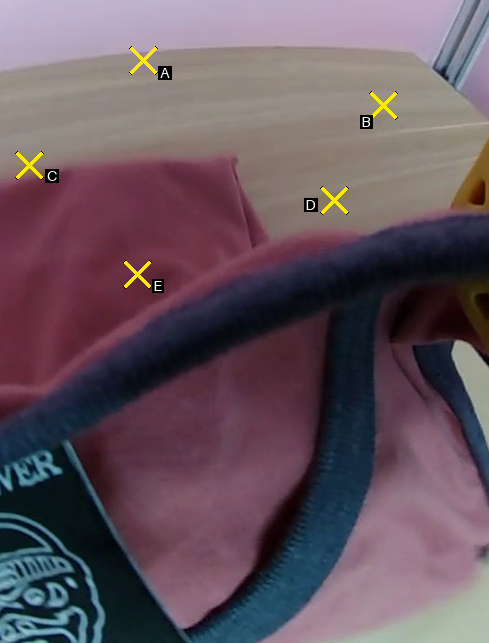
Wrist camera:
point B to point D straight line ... 16.2 cm
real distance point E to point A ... 23.3 cm
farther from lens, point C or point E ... point C
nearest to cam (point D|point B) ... point D
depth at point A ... 34.3 cm
